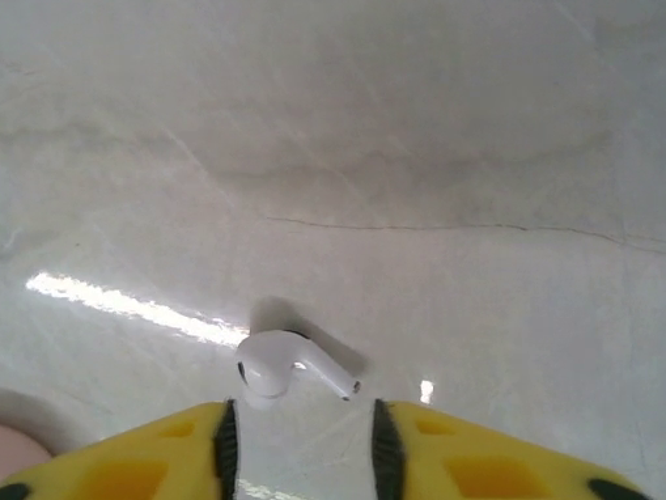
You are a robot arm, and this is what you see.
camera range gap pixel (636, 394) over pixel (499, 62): 27 mm
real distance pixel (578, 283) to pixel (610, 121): 39 mm
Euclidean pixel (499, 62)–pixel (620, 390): 90 mm
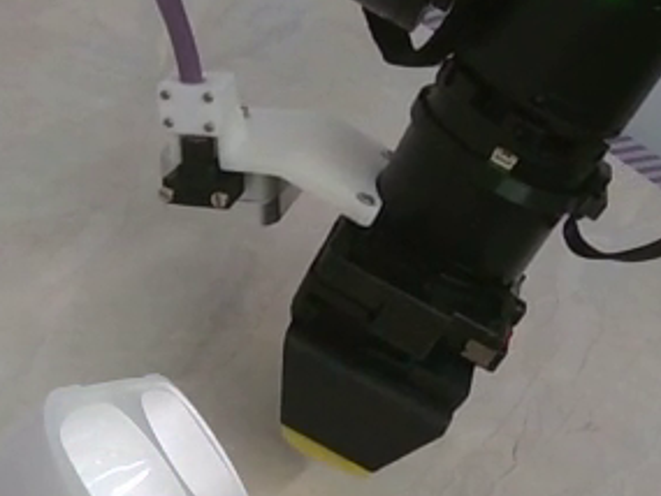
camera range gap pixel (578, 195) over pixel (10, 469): 220 mm
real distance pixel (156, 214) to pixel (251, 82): 148 mm
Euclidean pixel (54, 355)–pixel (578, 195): 200 mm
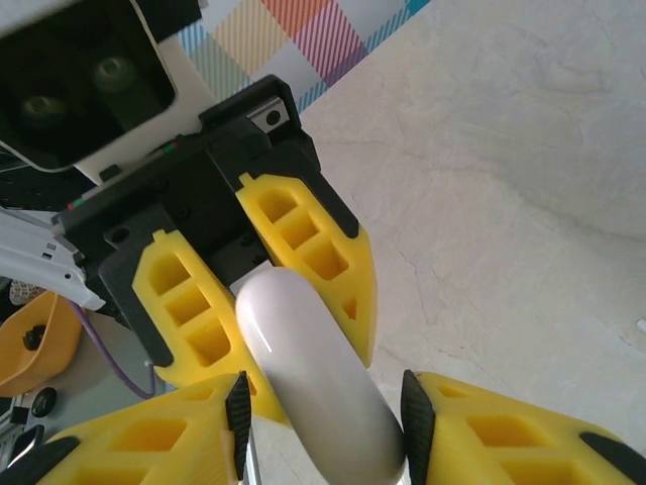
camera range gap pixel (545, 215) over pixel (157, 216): 215 mm
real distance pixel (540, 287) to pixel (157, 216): 301 mm
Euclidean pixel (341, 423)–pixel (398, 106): 490 mm
